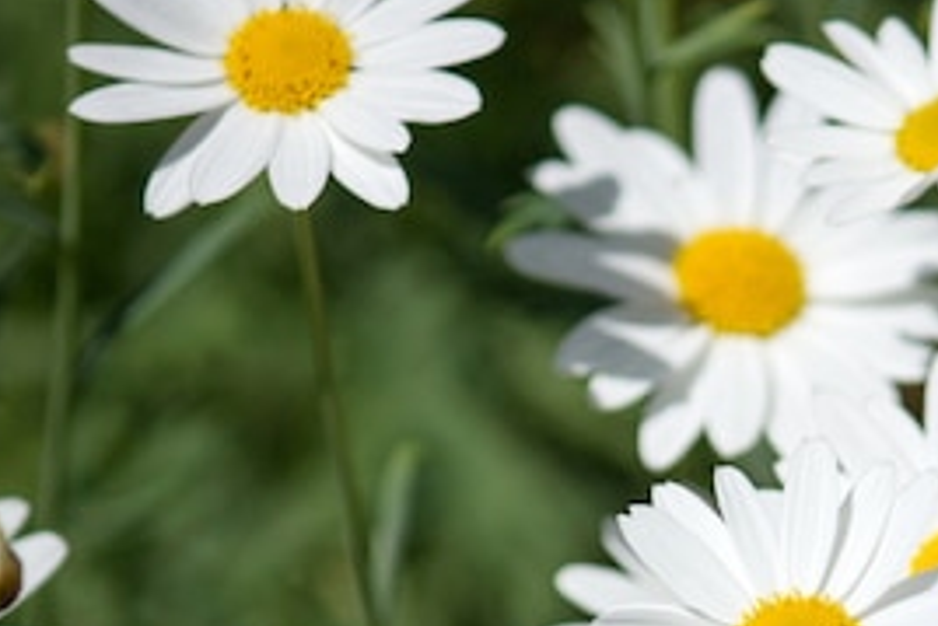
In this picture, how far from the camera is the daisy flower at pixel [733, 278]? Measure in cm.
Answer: Around 41 cm.
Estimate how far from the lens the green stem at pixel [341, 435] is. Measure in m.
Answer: I'd estimate 0.39 m.
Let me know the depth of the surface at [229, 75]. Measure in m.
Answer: Estimated at 0.38 m.
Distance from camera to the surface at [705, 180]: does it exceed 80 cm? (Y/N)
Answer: N
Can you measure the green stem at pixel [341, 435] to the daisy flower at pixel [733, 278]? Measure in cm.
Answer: Straight line: 5 cm.
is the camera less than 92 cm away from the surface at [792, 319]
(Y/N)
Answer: Y
